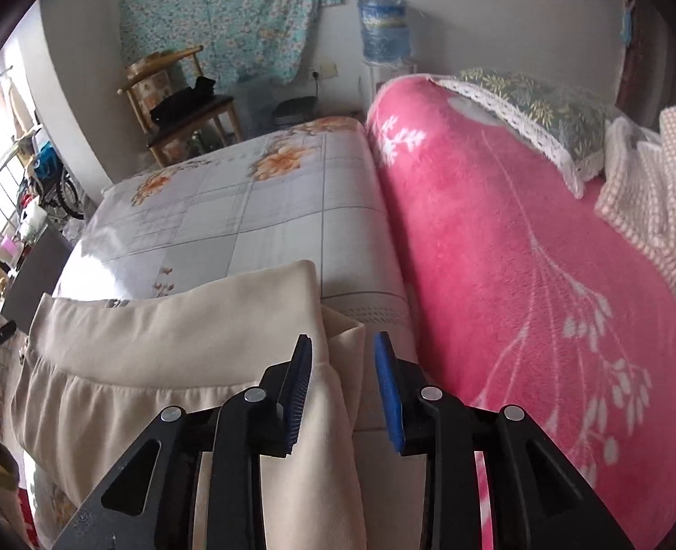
Which is the more faraway one, pixel (400, 296) or pixel (234, 402)?

Pixel (400, 296)

Which is the more faraway one, pixel (324, 426) or pixel (488, 340)?

Pixel (488, 340)

Which is the more faraway one, pixel (199, 341) or pixel (438, 277)?

Pixel (438, 277)

Quick check: how far is pixel (488, 340) from pixel (234, 402), in centimeters?

16.0 cm

I'd like the distance from the camera to pixel (219, 146). Give it in centimeters.

150.4 cm

What distance is there between pixel (400, 296) and pixel (324, 426), in centimeters?

12.9 cm

